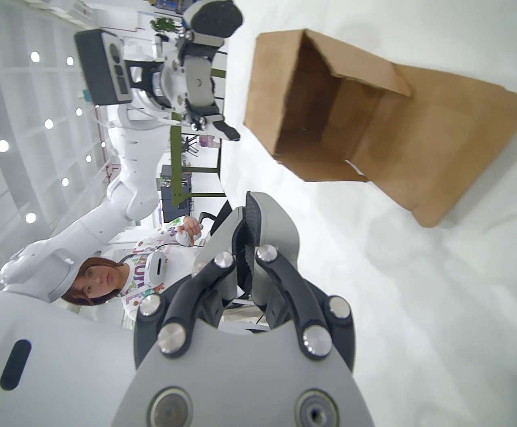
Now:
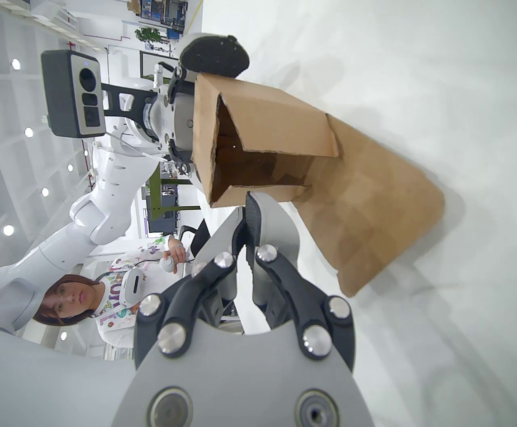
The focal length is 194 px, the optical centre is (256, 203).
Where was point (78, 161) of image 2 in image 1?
[96, 152]
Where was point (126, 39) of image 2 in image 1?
[141, 30]
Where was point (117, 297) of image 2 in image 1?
[141, 278]
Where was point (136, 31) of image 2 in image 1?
[151, 22]
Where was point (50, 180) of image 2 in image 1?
[70, 170]
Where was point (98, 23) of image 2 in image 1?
[113, 14]
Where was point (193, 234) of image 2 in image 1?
[212, 221]
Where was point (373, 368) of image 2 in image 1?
[443, 307]
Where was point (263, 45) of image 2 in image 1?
[312, 12]
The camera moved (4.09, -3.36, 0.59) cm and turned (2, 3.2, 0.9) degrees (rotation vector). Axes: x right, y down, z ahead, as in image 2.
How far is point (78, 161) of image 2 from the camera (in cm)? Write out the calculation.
Same point in image 1: (96, 152)
Lens distortion: too large to triangulate
Depth ≈ 498.7 cm
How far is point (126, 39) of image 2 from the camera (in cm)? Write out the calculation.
Same point in image 1: (141, 30)
Lens distortion: too large to triangulate
Depth ≈ 376.1 cm
